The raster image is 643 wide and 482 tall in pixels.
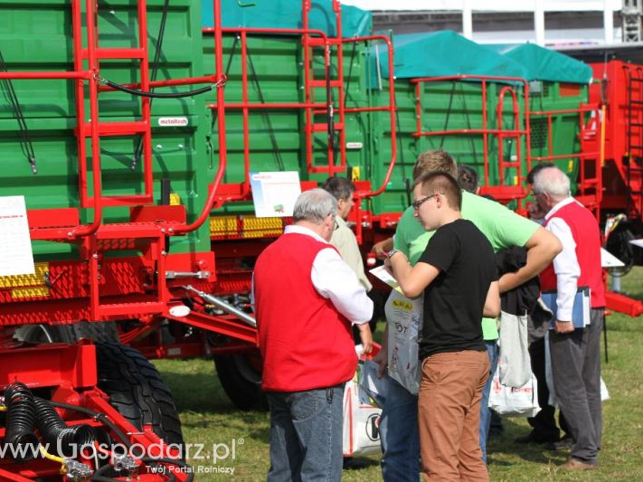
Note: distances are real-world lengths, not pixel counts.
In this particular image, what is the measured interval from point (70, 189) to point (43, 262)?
38cm

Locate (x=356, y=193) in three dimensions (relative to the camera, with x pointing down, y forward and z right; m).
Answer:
(-0.36, 14.29, 0.27)

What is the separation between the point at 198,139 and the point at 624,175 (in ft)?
46.3

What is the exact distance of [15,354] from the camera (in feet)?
29.1

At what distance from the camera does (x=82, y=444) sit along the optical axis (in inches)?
322

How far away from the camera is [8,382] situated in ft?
28.9

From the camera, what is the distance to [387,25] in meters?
51.4

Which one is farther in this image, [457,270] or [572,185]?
[572,185]

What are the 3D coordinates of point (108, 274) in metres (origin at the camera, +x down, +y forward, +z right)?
(0.17, 9.24, -1.06)

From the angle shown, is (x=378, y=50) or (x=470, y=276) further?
(x=378, y=50)

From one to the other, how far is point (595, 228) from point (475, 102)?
8.16m

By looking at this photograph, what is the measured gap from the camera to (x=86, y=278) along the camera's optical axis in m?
8.98

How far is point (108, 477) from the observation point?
8.19m

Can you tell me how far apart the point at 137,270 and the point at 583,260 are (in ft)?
10.3

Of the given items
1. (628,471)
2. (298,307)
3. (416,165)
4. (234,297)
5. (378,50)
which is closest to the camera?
(298,307)

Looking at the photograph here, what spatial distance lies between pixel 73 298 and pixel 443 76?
9827mm

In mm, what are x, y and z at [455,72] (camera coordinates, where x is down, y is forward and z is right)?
(-1705, 18815, 1357)

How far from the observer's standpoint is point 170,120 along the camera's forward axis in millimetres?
9771

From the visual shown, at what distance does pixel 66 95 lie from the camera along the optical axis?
8948 mm

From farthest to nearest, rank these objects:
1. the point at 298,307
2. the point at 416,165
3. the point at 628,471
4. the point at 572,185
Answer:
the point at 572,185 → the point at 628,471 → the point at 416,165 → the point at 298,307

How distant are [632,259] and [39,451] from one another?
17.1 m

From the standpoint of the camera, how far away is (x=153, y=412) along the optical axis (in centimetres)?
946

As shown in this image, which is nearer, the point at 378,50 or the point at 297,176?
the point at 297,176
